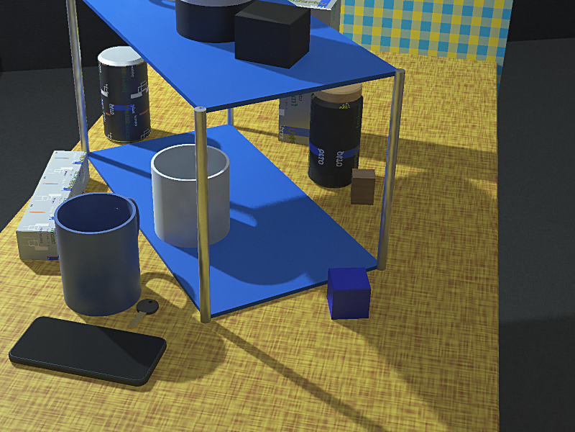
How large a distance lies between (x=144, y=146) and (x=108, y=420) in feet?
1.739

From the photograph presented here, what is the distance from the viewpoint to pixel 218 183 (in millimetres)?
1038

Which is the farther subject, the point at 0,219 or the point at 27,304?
the point at 0,219

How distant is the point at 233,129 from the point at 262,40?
1.385 ft

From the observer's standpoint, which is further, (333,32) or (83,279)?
(333,32)

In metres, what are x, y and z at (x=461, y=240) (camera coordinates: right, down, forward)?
(0.209, 0.030, 1.103)

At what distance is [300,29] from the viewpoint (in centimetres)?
92.2

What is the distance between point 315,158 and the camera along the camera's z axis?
1.185 metres

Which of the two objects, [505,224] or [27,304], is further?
[505,224]

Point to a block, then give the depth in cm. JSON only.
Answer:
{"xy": [362, 186], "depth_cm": 115.5}

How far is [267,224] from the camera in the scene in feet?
3.653

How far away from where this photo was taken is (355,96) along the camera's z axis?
1.140 meters

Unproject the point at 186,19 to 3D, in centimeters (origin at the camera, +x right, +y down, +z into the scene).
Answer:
(-10.7, -20.7, 97.3)

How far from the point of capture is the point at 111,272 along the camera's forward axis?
3.071 ft

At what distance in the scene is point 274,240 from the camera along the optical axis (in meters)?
1.082

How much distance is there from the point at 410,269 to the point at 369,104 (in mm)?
451

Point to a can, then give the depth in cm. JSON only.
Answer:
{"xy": [124, 95], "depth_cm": 125.4}

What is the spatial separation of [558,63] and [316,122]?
2.788 meters

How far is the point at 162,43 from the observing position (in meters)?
0.970
